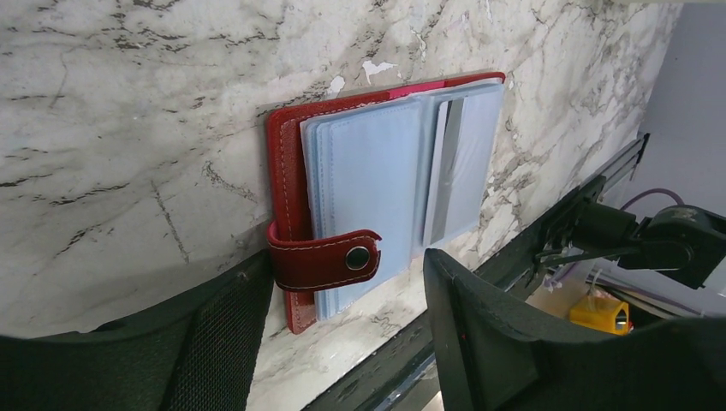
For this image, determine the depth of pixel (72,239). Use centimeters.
Close to 10.0 centimeters.
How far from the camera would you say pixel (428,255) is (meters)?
Roughly 0.142 meters.
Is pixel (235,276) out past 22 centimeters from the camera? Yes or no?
no
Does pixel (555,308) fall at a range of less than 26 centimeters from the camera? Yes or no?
no
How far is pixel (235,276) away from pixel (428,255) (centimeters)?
They're about 7.1 centimeters apart.
